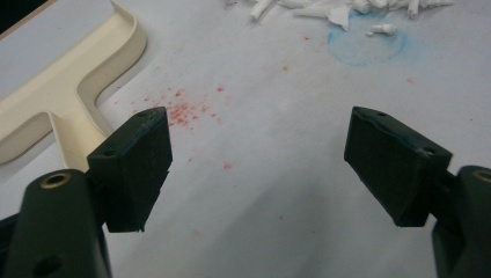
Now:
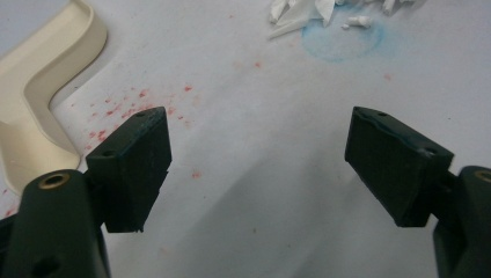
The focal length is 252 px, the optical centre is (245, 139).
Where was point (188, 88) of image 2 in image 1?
[220, 89]
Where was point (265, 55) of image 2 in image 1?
[293, 59]
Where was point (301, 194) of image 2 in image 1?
[325, 185]
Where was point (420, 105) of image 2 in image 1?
[442, 107]
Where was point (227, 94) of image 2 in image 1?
[257, 94]
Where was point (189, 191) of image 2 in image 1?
[220, 181]
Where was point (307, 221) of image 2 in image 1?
[330, 211]
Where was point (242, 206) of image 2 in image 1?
[270, 195]
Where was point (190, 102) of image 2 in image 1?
[222, 101]
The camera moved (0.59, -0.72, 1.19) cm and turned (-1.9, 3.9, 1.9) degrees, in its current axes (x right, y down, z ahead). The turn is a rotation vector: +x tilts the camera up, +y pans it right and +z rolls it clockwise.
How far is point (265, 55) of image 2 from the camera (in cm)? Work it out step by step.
Match in image 1: (293, 59)
Lens distortion: small
With the camera's turn undone = (293, 59) rotated by (1.9, -3.9, -1.9) degrees = (273, 49)
Disparity in x = 273 - 265 = 8 px, too small to triangulate
Depth ~ 15.5 cm
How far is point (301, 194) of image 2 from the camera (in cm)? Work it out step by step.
Match in image 1: (325, 185)
Lens distortion: small
With the camera's turn undone = (325, 185) rotated by (1.9, -3.9, -1.9) degrees = (307, 173)
Disparity in y = 173 - 194 = -21 px
Pixels from centre = 173 - 139 = 34 px
Depth = (focal length * move down - pixels from centre * move ahead) / disparity = (252 * (-0.72) - 34 * 1.19) / (-21) = (-181.44 - 40.46) / (-21) = -221.9 / (-21) = 10.6 cm
